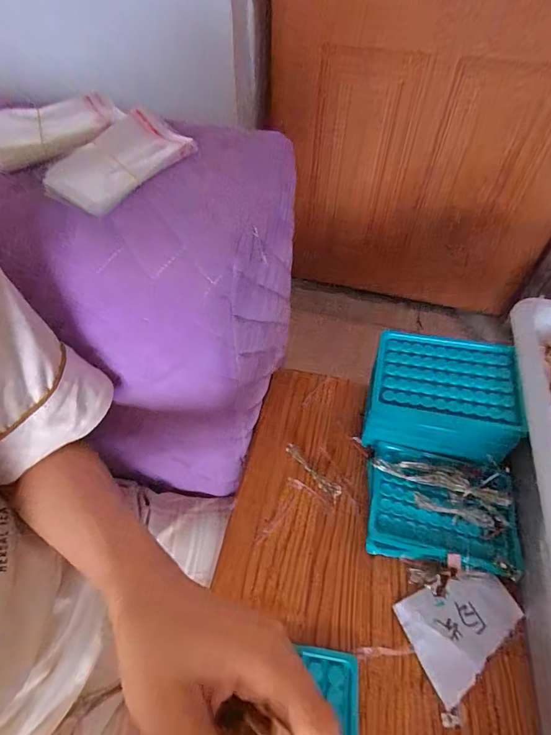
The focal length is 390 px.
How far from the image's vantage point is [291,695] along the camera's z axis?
0.490 ft

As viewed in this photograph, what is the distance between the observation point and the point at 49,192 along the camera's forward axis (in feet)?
0.95

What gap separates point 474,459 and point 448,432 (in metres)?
0.05

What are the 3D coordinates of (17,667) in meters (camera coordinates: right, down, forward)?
(-0.172, 0.200, 0.259)

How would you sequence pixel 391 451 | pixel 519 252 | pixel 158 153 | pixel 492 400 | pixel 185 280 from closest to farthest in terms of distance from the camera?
1. pixel 185 280
2. pixel 158 153
3. pixel 492 400
4. pixel 391 451
5. pixel 519 252

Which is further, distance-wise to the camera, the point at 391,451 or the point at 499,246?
the point at 499,246

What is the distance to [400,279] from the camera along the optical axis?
1.34 metres

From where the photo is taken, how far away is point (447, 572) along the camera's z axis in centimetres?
33.5

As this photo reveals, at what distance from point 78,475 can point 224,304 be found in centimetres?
16.3

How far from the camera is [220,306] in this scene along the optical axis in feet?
0.91

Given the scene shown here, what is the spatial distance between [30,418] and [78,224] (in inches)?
5.52

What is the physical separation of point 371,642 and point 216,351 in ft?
0.87

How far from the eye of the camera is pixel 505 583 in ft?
1.12

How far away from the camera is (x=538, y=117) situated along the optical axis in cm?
79.9

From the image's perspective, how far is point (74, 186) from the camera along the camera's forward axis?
0.28m

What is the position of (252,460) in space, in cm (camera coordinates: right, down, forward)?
(-2.5, 9.9, 41.3)

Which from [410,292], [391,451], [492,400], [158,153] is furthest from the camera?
[410,292]

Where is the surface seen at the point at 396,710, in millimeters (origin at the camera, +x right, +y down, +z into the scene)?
(89, 254, 287)

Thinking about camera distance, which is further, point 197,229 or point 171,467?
point 171,467

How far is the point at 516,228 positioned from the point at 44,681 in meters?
1.28

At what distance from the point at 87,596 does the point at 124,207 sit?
0.31 meters

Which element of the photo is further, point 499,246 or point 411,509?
point 499,246

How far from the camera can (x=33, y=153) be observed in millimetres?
301
